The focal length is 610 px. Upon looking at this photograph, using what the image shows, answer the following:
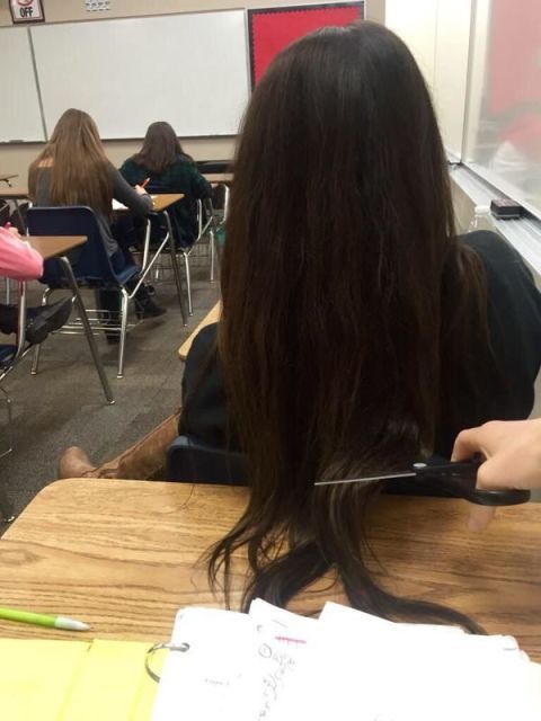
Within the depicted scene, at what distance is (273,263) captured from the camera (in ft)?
2.10

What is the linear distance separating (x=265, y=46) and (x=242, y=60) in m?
0.23

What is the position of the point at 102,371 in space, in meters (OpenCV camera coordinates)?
(-0.74, 0.05, 2.67)

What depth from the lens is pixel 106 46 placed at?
550 centimetres

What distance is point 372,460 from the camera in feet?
2.18

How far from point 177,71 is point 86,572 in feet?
18.7

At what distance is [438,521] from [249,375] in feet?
0.82

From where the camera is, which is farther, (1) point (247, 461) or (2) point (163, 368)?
(2) point (163, 368)

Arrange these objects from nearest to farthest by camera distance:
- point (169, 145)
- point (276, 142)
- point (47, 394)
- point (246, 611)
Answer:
1. point (246, 611)
2. point (276, 142)
3. point (47, 394)
4. point (169, 145)

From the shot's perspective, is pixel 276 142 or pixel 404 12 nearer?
pixel 276 142

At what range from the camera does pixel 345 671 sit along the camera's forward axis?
0.45m

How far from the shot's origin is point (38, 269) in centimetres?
206

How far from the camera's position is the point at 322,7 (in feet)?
16.8

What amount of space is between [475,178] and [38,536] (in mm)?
2327

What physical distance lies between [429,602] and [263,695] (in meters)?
0.17

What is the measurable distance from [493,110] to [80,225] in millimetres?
1792

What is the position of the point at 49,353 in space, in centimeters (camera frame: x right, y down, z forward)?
(-120, -4, 332)

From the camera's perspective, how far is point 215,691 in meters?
0.44

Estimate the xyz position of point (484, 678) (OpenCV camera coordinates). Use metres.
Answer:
(0.15, 0.23, 0.44)

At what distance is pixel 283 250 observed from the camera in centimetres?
64

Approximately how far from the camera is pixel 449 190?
0.70 meters

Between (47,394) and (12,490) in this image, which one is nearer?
(12,490)

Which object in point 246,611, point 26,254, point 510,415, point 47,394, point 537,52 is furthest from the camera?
point 47,394
